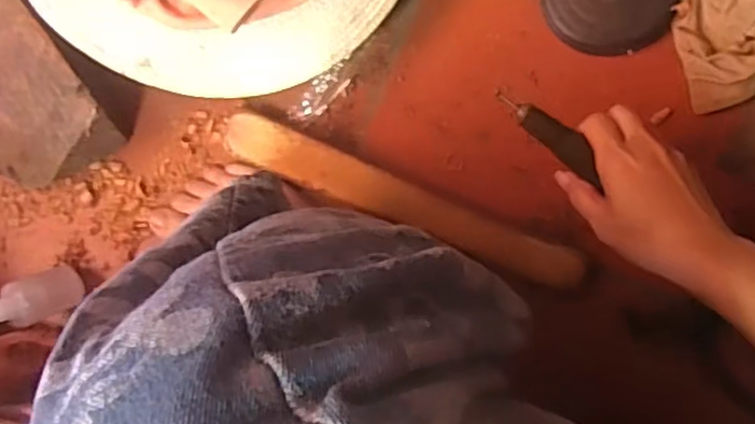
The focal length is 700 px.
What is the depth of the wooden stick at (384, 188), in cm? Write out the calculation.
Edge pixels: (226, 128), (581, 282)
Actual span ≈ 31.6 cm
Apparent span = √((581 − 226)² + (282 − 128)²) = 387 px
Distance = focal length × actual span ÷ apparent span = 700 × 31.6 ÷ 387 = 57.2 cm
